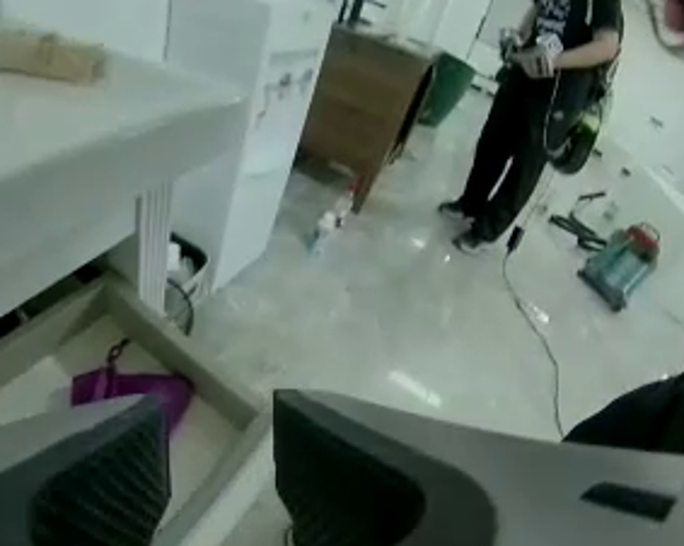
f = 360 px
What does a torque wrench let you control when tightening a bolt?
How much turning force is applied
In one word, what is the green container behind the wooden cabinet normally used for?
Trash
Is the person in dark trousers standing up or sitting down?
The person is standing up.
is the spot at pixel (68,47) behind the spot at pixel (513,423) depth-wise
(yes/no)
No
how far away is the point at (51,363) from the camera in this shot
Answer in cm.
About 29.8 cm
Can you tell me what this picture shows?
A tilted view past two gripper jaws shows a room with a shiny pale floor, white and wooden furniture, a purple item in an open tray-like compartment, a standing person in dark clothes, and a teal and red machine on the floor.
